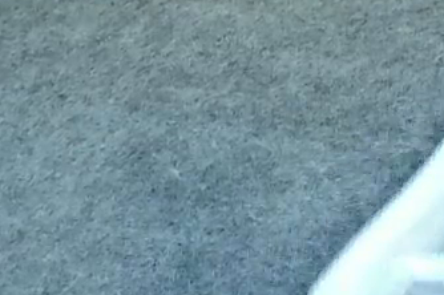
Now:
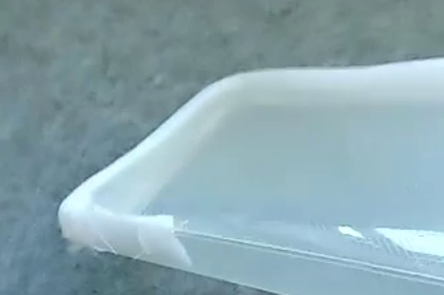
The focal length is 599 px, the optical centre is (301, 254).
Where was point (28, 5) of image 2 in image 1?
out of view
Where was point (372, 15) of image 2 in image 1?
out of view
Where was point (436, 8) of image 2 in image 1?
out of view
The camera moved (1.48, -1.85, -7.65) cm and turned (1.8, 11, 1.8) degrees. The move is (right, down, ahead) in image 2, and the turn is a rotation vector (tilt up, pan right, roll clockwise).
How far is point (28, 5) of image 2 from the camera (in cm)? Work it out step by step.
Match in image 1: out of view, so can't triangulate
Estimated depth ≈ 37.4 cm
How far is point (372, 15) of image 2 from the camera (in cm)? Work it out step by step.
Match in image 1: out of view, so can't triangulate
Estimated depth ≈ 34.8 cm
